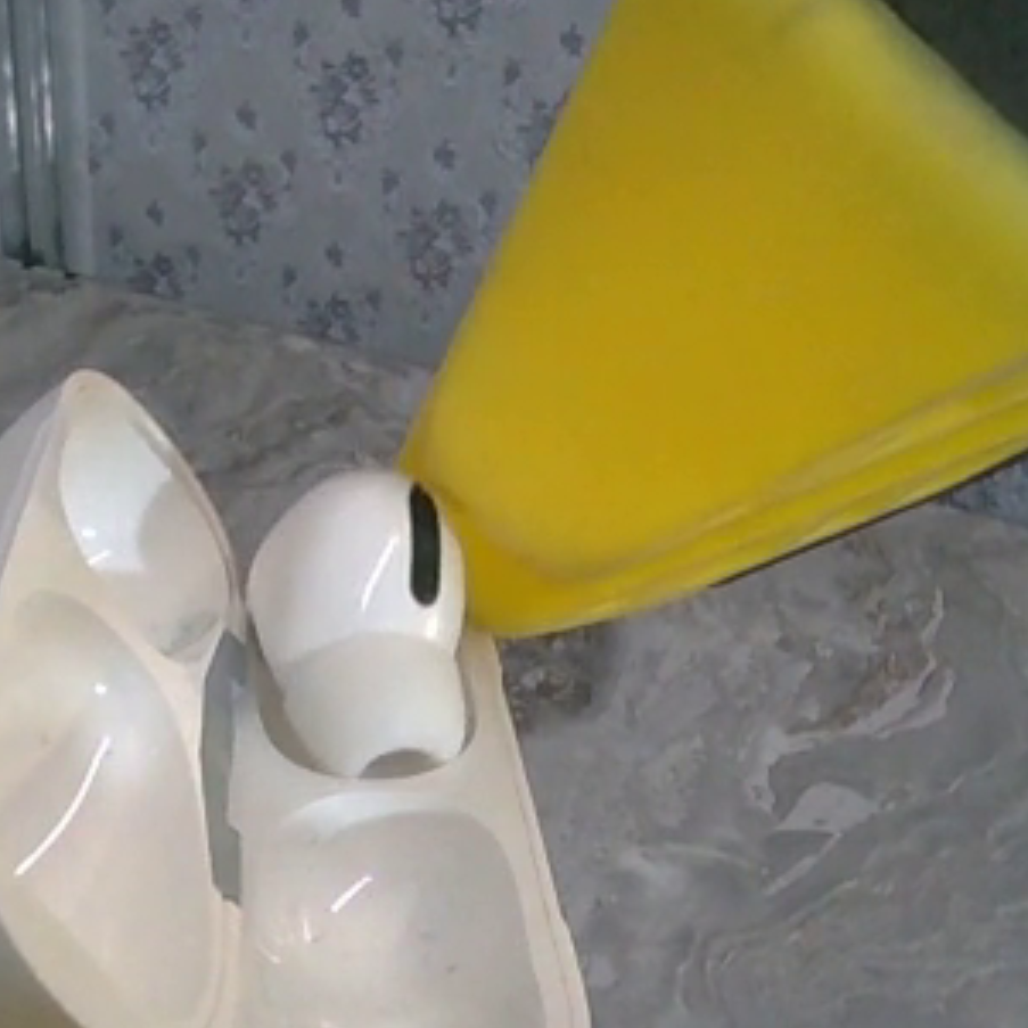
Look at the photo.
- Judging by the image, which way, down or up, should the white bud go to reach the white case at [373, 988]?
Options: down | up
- down
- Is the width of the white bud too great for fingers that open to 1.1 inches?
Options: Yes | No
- No
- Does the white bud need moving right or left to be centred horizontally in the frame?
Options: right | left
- right
